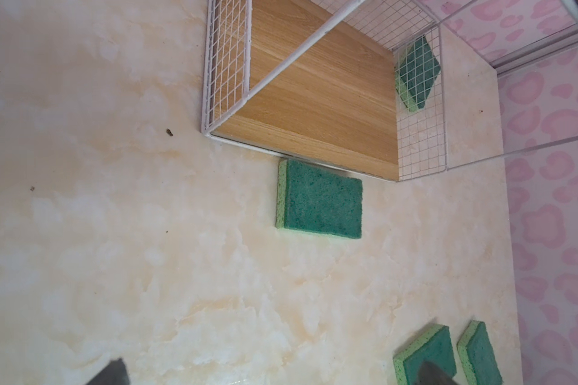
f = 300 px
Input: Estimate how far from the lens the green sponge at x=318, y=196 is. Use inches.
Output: 13.2
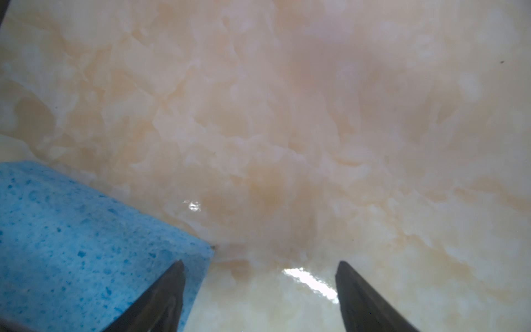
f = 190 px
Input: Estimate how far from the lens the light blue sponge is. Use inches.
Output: 4.0
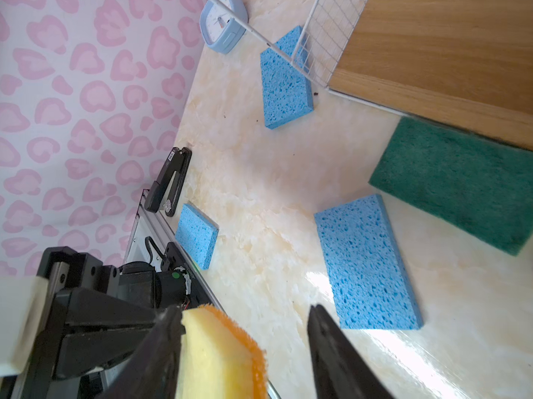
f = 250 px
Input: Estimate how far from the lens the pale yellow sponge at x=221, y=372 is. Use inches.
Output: 3.9
